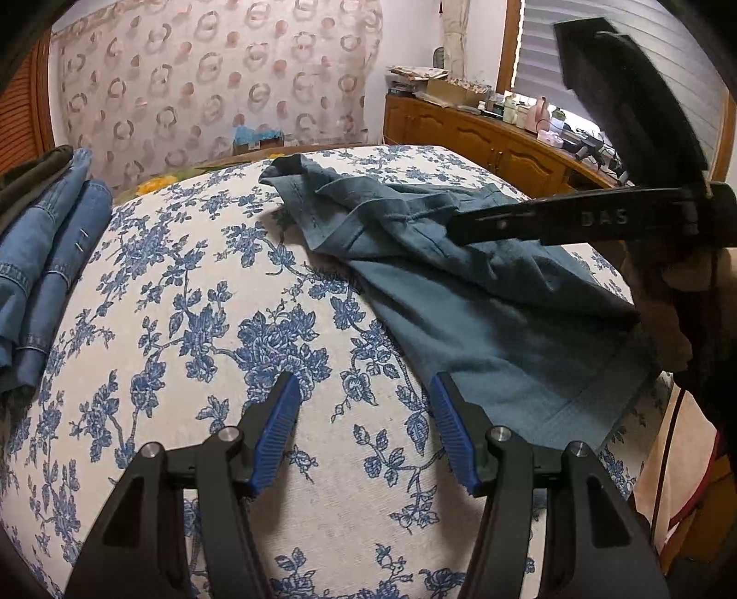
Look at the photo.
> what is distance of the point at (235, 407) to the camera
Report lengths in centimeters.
Approximately 11.5 cm
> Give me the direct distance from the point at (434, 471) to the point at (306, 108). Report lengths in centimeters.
Approximately 211.2 cm
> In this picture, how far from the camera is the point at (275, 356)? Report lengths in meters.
Approximately 0.136 m
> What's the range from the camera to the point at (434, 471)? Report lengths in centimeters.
Approximately 10.3 cm
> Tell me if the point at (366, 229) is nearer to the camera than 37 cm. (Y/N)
Y
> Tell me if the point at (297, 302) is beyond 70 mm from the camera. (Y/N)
Y
